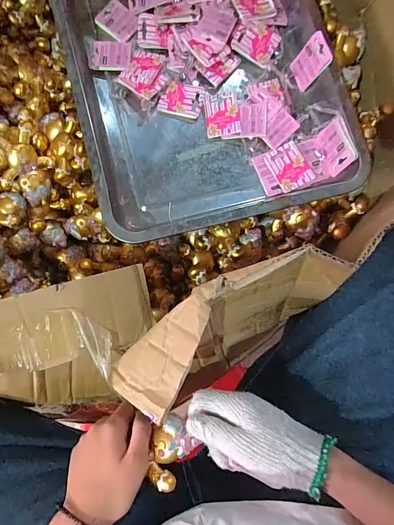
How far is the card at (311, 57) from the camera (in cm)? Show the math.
Edge pixels: (320, 30), (301, 92)
Physical size ≈ 8.6 cm
Size in pixels = √((320 − 301)² + (92 − 30)²) = 65 px
Focal length ≈ 350 px
Depth = focal length × physical size ÷ size in pixels = 350 × 8.6 ÷ 65 = 46.3 cm
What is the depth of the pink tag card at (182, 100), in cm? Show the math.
Edge pixels: (160, 94), (201, 106)
Physical size ≈ 5.8 cm
Size in pixels = √((201 − 160)² + (106 − 94)²) = 43 px
Depth = focal length × physical size ÷ size in pixels = 350 × 5.8 ÷ 43 = 47.2 cm
